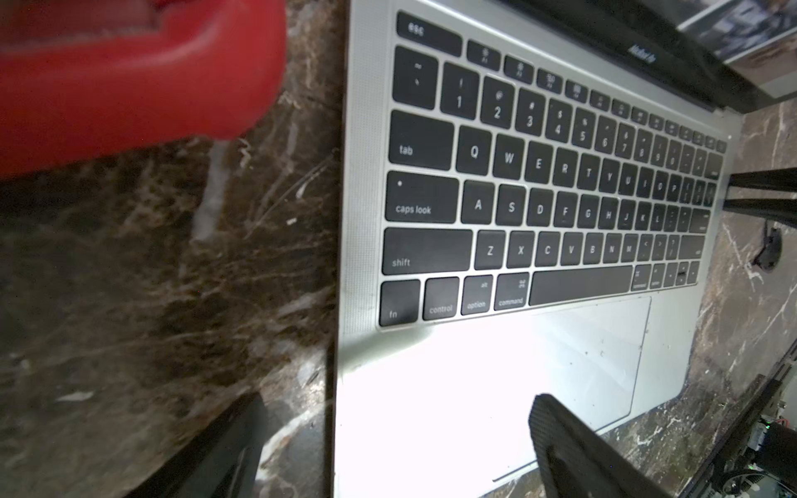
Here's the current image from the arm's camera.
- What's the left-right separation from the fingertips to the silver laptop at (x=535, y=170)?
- 0.06m right
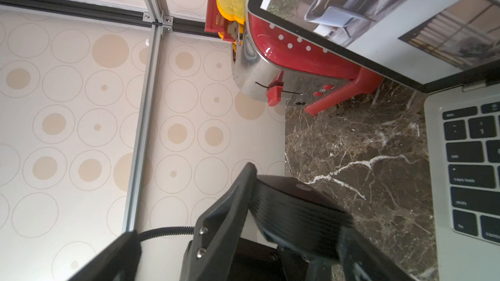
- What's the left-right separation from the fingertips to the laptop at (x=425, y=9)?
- 0.12m right
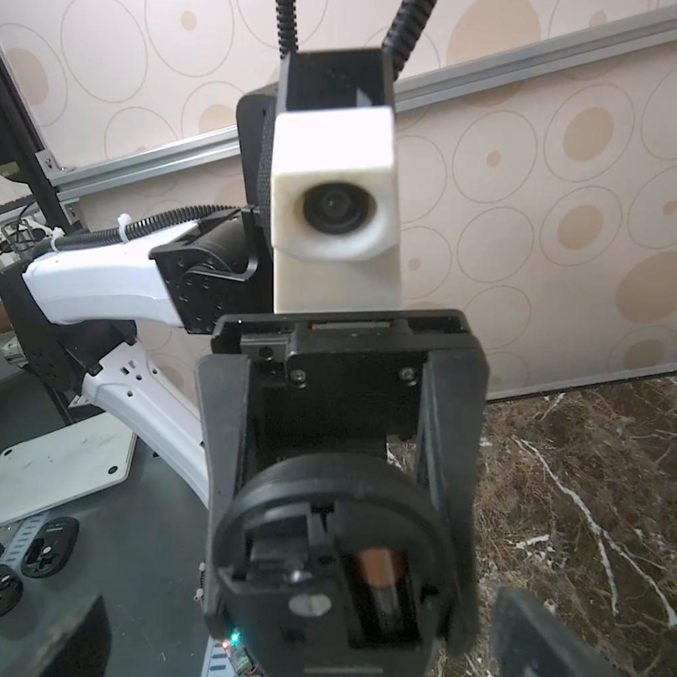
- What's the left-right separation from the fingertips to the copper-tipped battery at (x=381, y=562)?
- 0.02m right
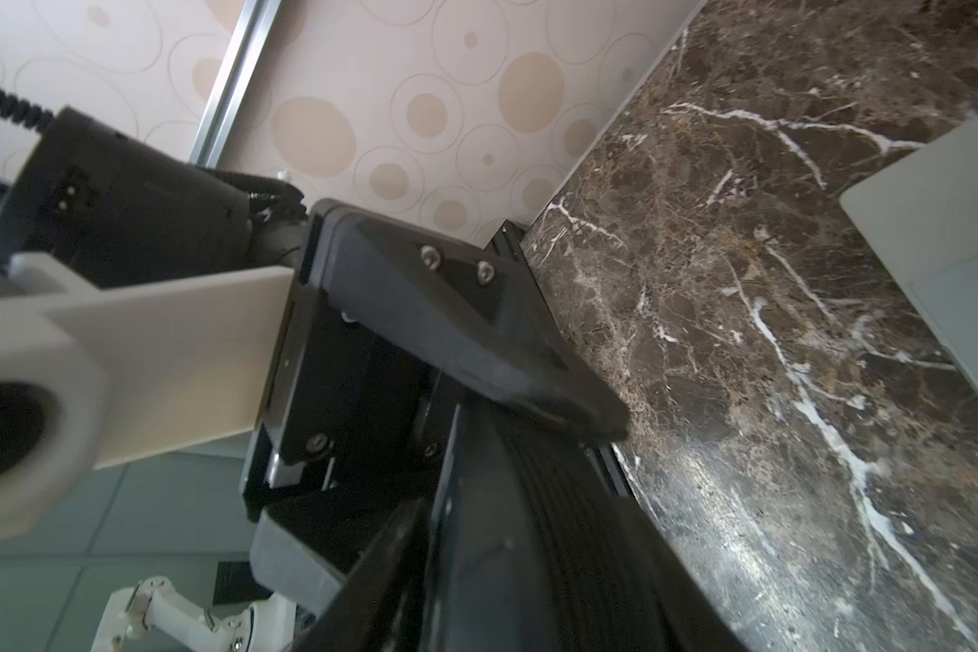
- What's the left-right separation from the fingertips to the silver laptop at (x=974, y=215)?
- 0.29m right
